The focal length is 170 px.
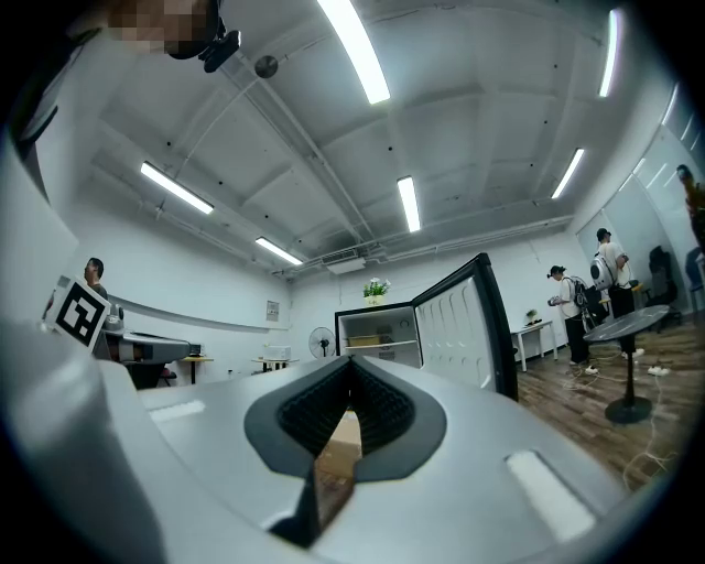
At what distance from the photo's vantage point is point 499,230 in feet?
8.986

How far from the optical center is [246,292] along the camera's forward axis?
370.7 centimetres

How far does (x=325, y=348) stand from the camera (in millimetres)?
3702

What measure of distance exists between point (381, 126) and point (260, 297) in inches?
177.51

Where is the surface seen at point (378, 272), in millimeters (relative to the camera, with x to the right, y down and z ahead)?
(649, -110, 4231)

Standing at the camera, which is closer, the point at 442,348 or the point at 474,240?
the point at 442,348

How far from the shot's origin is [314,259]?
3931 millimetres

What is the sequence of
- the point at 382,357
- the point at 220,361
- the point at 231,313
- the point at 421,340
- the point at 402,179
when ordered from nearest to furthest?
1. the point at 421,340
2. the point at 382,357
3. the point at 402,179
4. the point at 220,361
5. the point at 231,313

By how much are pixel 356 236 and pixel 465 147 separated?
271.8 centimetres

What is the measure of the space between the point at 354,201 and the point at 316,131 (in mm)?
1454

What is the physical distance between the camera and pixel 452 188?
2906mm

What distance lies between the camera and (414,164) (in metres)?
2.425

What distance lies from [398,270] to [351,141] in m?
2.935

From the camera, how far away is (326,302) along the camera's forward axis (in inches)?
180.74

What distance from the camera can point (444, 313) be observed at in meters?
0.482

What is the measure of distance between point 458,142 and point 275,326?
229.75 inches

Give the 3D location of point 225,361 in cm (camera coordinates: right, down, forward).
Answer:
(-276.8, 184.3, 284.5)

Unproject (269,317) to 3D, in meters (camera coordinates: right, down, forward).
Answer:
(-2.309, 1.129, 4.232)

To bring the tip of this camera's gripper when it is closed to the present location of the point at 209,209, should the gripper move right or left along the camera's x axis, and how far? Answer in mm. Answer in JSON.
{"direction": "left", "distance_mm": 2062}

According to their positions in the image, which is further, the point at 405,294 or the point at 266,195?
the point at 405,294

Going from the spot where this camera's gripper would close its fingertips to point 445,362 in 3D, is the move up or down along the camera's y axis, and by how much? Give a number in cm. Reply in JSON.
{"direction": "down", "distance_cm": 22.7}

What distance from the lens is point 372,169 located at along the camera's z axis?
2.476m

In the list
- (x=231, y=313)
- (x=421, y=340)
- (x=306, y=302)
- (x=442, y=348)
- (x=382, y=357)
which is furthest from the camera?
(x=306, y=302)

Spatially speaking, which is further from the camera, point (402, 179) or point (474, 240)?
point (474, 240)

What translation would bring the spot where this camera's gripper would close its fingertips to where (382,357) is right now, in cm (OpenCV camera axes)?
(17.6, 40.6, 77.8)

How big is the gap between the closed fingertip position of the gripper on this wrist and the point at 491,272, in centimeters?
38.3

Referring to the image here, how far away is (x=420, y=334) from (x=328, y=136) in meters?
2.597
